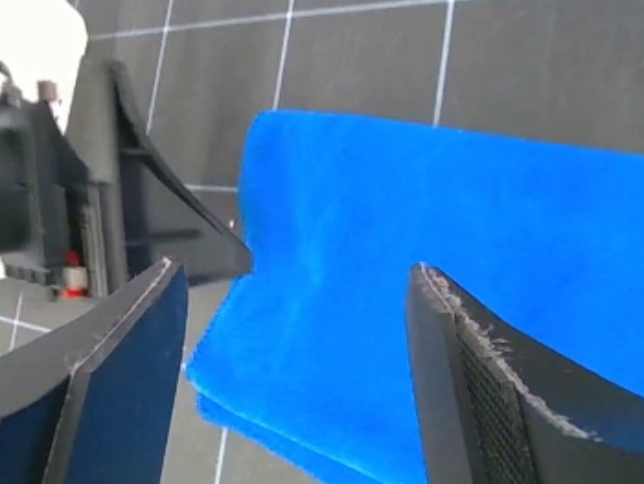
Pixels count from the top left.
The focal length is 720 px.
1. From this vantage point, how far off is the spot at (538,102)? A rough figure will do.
Roughly 13 inches.
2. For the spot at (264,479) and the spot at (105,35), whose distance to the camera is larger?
The spot at (105,35).
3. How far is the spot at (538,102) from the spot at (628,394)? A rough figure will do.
Roughly 11 inches.
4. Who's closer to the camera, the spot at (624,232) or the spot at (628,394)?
The spot at (628,394).
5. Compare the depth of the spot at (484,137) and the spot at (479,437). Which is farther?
The spot at (484,137).
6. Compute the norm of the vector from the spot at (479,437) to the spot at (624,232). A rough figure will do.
Roughly 9 inches.
